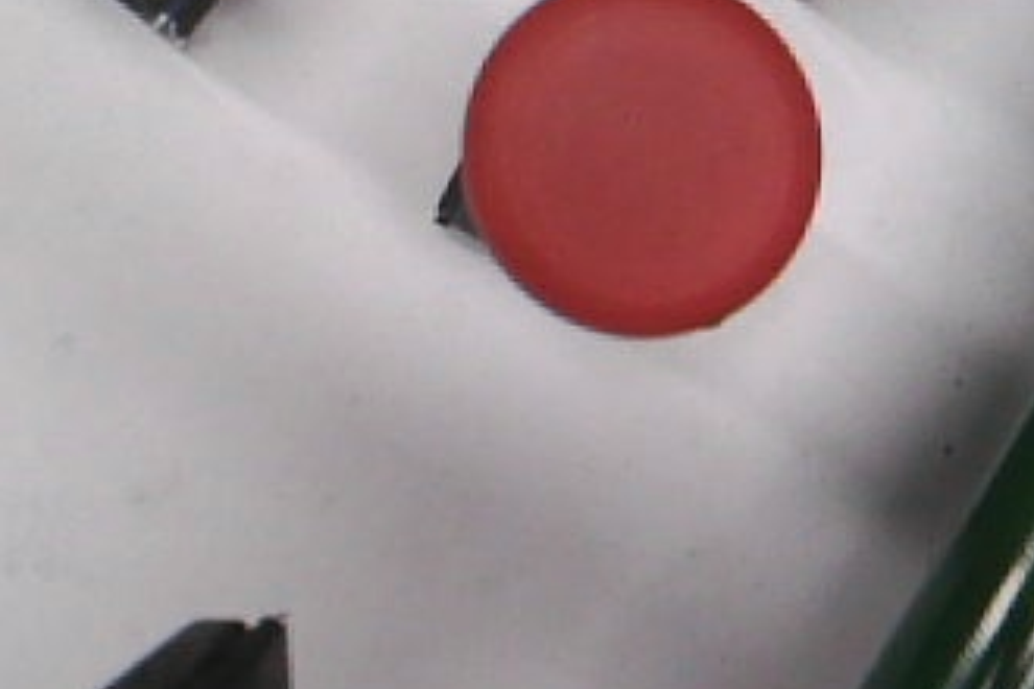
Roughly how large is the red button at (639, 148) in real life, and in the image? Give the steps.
Actual size ≈ 3.8 cm
Endpoints: (516, 25), (768, 278)
Size in the image = √((768 − 516)² + (278 − 25)²) = 357 px
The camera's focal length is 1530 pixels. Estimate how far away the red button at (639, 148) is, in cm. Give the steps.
Distance from the camera = focal length × actual size ÷ size in the image = 1530 × 3.8 ÷ 357 = 16.3 cm
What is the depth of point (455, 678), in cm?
23.4
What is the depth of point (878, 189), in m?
0.242
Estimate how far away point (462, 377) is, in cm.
23.3
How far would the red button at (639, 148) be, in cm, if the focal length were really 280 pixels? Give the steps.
Distance from the camera = focal length × actual size ÷ size in the image = 280 × 3.8 ÷ 357 = 3.0 cm
